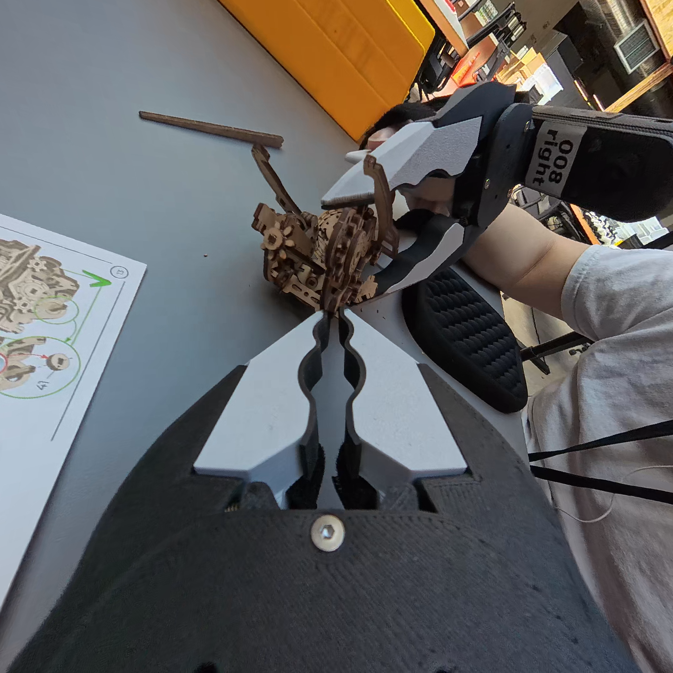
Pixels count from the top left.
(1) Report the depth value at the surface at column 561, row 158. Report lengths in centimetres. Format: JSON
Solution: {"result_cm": 17.7}
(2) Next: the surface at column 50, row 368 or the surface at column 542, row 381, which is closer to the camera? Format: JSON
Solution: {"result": "surface at column 50, row 368"}
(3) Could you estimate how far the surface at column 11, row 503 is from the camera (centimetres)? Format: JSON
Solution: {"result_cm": 8.4}
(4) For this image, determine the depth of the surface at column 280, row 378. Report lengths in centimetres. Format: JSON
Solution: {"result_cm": 9.0}
